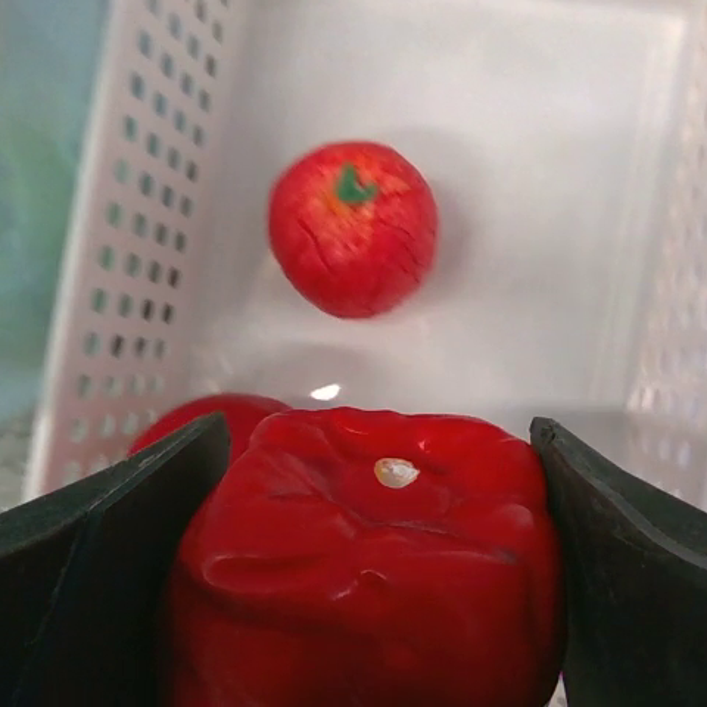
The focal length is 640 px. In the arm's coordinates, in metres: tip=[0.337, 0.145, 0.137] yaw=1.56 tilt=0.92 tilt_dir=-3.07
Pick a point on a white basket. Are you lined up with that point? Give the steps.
White basket: pixel (579, 114)
Spot straight below the gripper: (372, 430)
Gap right in the image ≈ 0.069 m
Gap up in the image ≈ 0.125 m
Image right, in the arm's axes = (cos(yaw), sin(yaw)) = (cos(1.56), sin(1.56)) = (0.011, 1.000)
Image up, in the arm's axes = (-sin(yaw), cos(yaw)) = (-1.000, 0.011)
Move = gap right × image right + gap up × image up = 0.069 × (0.011, 1.000) + 0.125 × (-1.000, 0.011) = (-0.124, 0.070) m
Target = tip + move = (0.337, 0.145) + (-0.124, 0.070) = (0.213, 0.215) m
Distance to move = √((-0.124)² + 0.070²) = 0.142 m
Lined up (within 0.02 m)? 0.142 ≥ 0.02, so no
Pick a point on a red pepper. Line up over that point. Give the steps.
Red pepper: pixel (366, 592)
Spot straight below the gripper: (372, 430)
Gap right in the image ≈ 0.009 m
Gap up in the image ≈ -0.017 m
Image right, in the arm's axes = (cos(yaw), sin(yaw)) = (cos(1.56), sin(1.56)) = (0.011, 1.000)
Image up, in the arm's axes = (-sin(yaw), cos(yaw)) = (-1.000, 0.011)
Move = gap right × image right + gap up × image up = 0.009 × (0.011, 1.000) + (-0.017) × (-1.000, 0.011) = (0.017, 0.009) m
Target = tip + move = (0.337, 0.145) + (0.017, 0.009) = (0.354, 0.154) m
Distance to move = √(0.017² + 0.009²) = 0.019 m
Lined up to begin with (within 0.02 m)? 0.019 < 0.02, so yes
